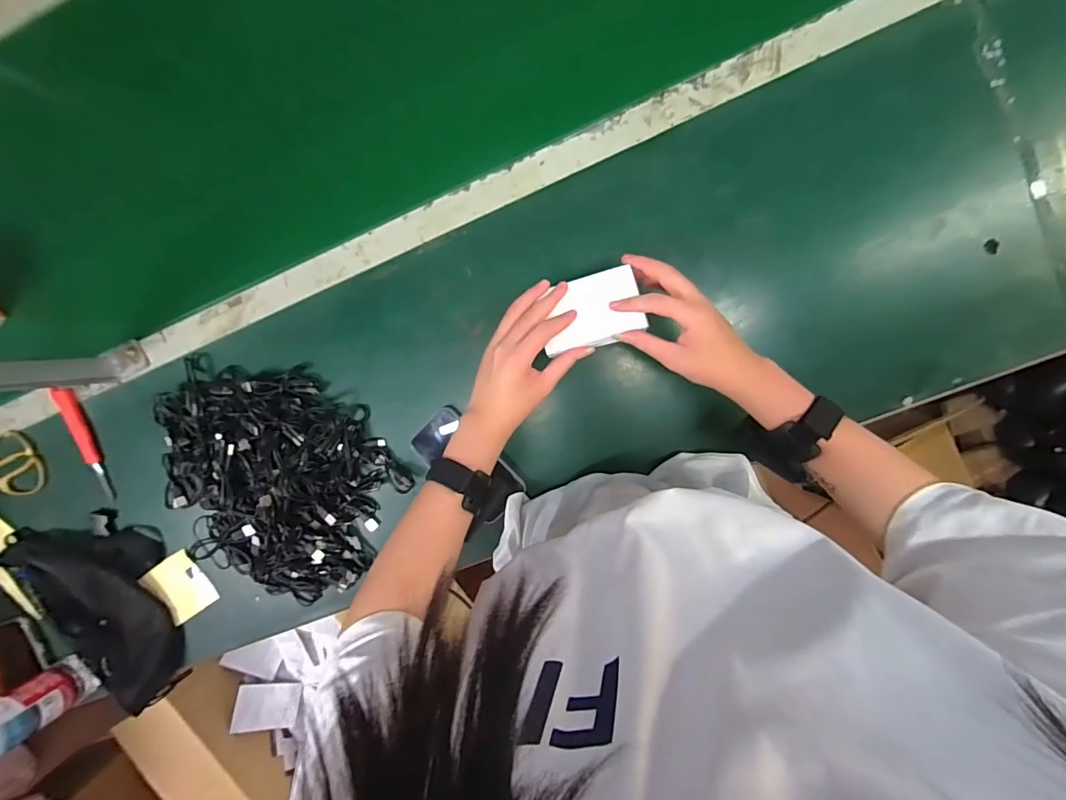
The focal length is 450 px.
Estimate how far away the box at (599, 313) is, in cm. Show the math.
Endpoints: (544, 348), (647, 318)
True size ≈ 10.1 cm
Size in pixels = √((647 - 544)² + (348 - 318)²) = 107 px
Distance = focal length × true size / size in pixels = 450 × 10.1 / 107 = 42.5 cm
